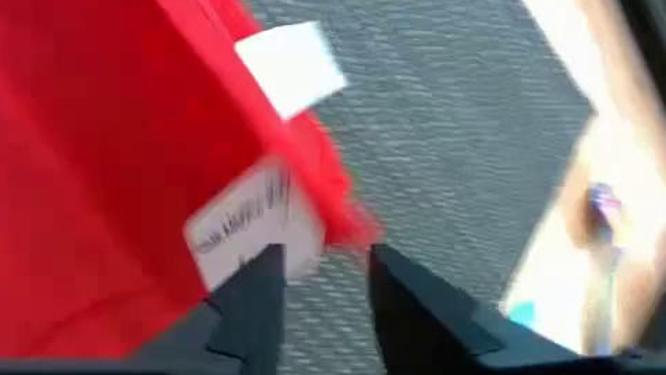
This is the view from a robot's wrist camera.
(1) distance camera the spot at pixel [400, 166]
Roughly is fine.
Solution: 0.22 m
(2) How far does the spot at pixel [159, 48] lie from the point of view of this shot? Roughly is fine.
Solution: 0.17 m
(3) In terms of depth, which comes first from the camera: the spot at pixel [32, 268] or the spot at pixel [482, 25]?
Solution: the spot at pixel [32, 268]
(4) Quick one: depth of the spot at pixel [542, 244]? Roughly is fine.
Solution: 0.27 m
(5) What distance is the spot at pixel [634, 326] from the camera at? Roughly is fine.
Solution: 0.31 m
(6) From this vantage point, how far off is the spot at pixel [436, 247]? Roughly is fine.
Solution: 0.23 m
